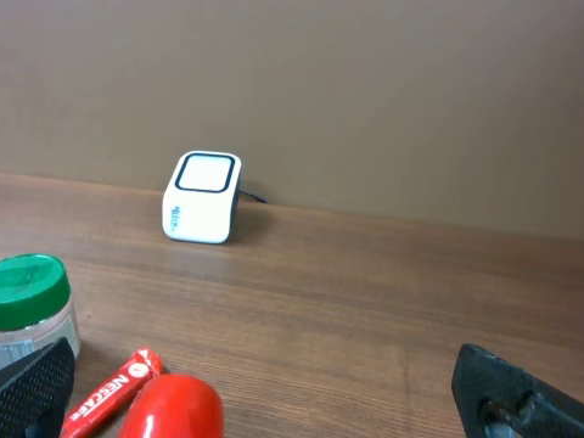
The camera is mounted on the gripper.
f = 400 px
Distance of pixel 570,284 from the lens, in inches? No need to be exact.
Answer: 20 in
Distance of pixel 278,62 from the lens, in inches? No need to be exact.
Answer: 22 in
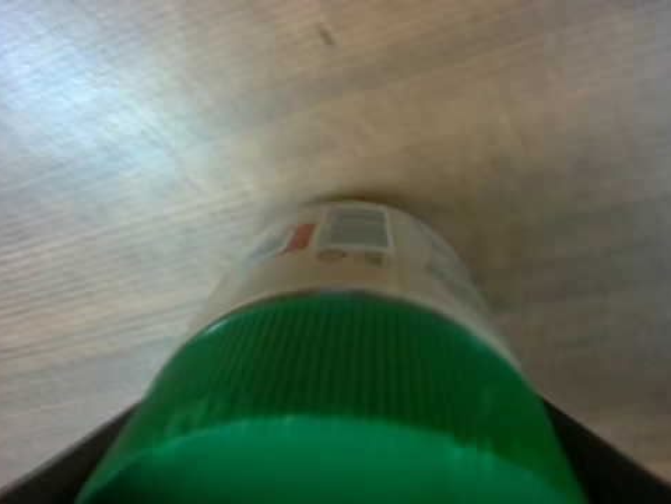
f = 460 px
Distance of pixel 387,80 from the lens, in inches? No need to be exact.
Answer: 4 in
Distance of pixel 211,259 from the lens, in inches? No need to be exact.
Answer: 5 in
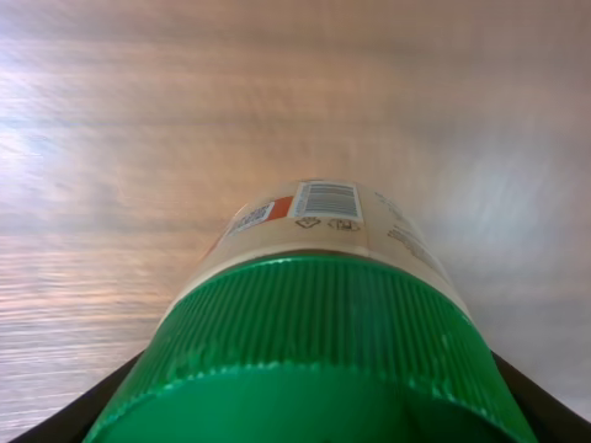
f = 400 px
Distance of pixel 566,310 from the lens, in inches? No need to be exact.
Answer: 12 in
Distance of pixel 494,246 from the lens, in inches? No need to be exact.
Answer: 11 in
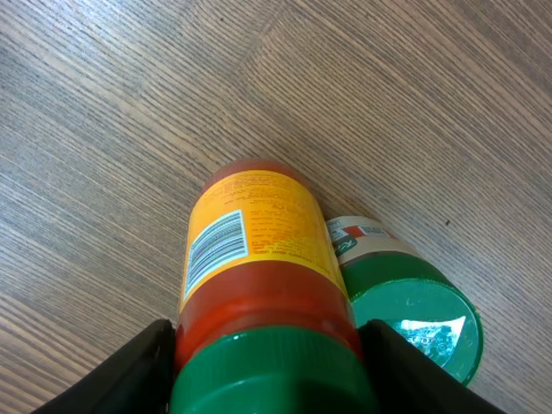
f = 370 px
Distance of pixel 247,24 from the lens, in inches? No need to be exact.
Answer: 8 in
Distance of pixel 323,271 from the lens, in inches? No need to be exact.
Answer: 4 in
